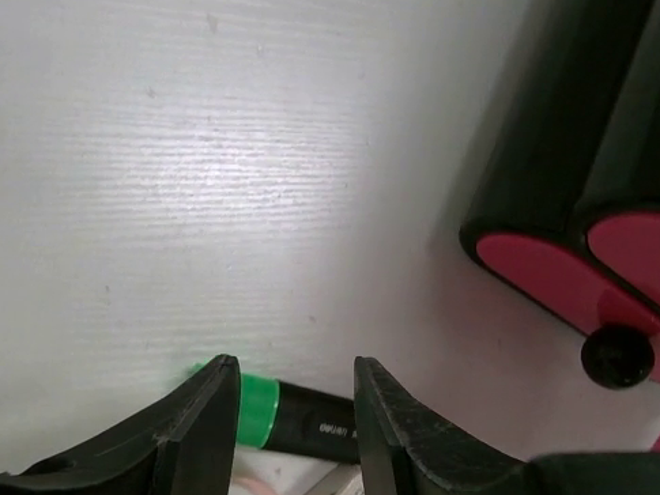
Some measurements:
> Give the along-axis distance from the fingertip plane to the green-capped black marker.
roughly 1.3 cm
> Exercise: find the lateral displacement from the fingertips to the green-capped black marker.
0.3 cm left
